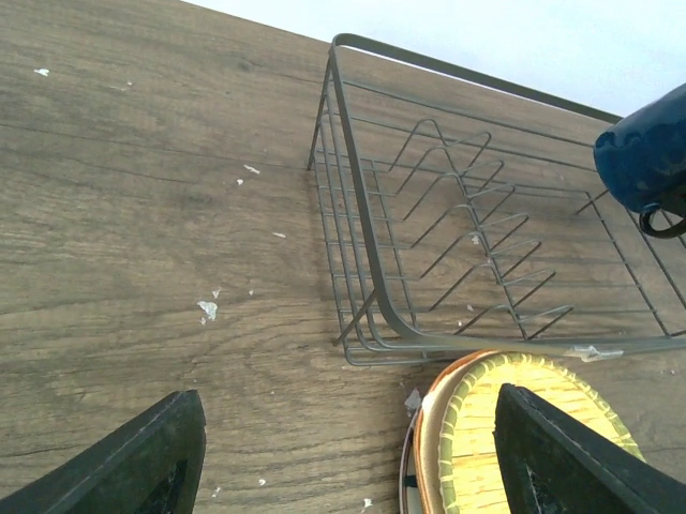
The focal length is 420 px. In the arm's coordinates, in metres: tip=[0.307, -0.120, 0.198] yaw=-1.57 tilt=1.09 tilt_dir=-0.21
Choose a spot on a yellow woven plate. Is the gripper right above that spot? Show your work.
Yellow woven plate: at (467, 460)
Where the gripper would land: (228, 496)
Offset right in the picture ≈ 0.140 m
Offset up in the picture ≈ 0.021 m
Picture right, in the arm's axes = (cos(yaw), sin(yaw)) = (cos(-1.57), sin(-1.57)) = (0.001, -1.000)
Picture up, in the arm's axes = (-sin(yaw), cos(yaw)) = (1.000, 0.001)
Move = offset right × picture right + offset up × picture up = 0.140 × (0.001, -1.000) + 0.021 × (1.000, 0.001) = (0.021, -0.140) m
New position = tip + move = (0.307, -0.120) + (0.021, -0.140) = (0.328, -0.260) m
Length of the move = √(0.021² + (-0.140)²) = 0.142 m
Lined up (within 0.02 m)? 0.142 ≥ 0.02, so no
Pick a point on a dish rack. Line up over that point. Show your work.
Dish rack: at (477, 235)
Where the gripper would land: (228, 496)
Offset right in the picture ≈ 0.213 m
Offset up in the picture ≈ 0.243 m
Picture right, in the arm's axes = (cos(yaw), sin(yaw)) = (cos(-1.57), sin(-1.57)) = (0.001, -1.000)
Picture up, in the arm's axes = (-sin(yaw), cos(yaw)) = (1.000, 0.001)
Move = offset right × picture right + offset up × picture up = 0.213 × (0.001, -1.000) + 0.243 × (1.000, 0.001) = (0.243, -0.213) m
New position = tip + move = (0.307, -0.120) + (0.243, -0.213) = (0.550, -0.333) m
Length of the move = √(0.243² + (-0.213)²) = 0.323 m
Already lined up (within 0.02 m)? 0.323 ≥ 0.02, so no
